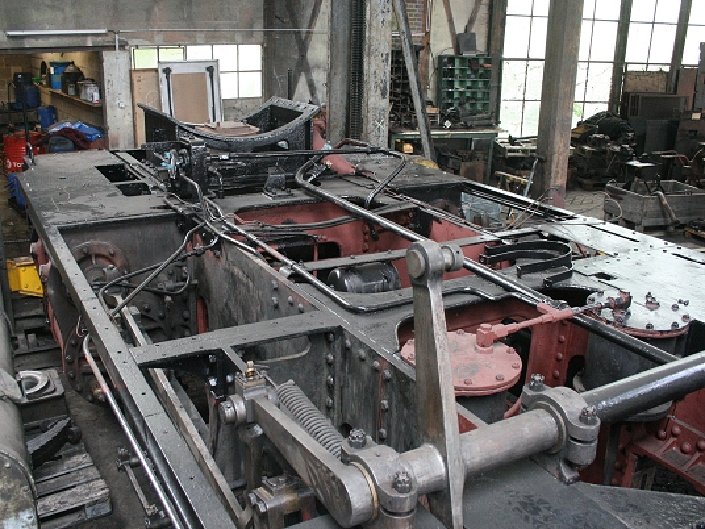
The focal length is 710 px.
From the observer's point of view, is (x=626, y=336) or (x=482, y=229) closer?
(x=626, y=336)

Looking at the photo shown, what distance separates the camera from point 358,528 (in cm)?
138

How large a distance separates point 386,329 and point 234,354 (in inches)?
19.3

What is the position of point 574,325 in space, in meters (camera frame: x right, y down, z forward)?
(0.75, 0.21, 2.41)

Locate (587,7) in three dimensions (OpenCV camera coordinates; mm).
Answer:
(4428, -4855, 13456)

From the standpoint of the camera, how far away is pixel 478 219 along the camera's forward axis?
4.25m

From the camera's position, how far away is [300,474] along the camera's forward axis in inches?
58.0

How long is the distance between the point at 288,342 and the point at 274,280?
0.27 meters

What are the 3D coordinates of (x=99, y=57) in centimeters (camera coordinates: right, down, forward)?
(-357, -292, 981)

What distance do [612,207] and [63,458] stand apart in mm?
5383

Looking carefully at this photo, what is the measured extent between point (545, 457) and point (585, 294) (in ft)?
3.92

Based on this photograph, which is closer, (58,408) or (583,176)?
(58,408)

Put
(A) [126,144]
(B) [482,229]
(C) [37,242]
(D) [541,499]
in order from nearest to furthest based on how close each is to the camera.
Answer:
(D) [541,499] → (B) [482,229] → (C) [37,242] → (A) [126,144]

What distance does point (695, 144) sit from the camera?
11328 millimetres

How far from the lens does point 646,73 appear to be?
13951 millimetres

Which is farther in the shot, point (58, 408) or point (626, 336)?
point (58, 408)

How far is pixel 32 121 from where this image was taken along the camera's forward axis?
12.5 m

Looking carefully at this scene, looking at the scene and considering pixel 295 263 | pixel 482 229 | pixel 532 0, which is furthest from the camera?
pixel 532 0

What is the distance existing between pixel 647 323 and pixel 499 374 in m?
0.64

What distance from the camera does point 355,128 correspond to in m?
7.00

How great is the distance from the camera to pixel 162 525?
2.09 metres

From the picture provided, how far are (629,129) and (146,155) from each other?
857 cm

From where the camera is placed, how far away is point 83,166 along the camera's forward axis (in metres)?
4.98
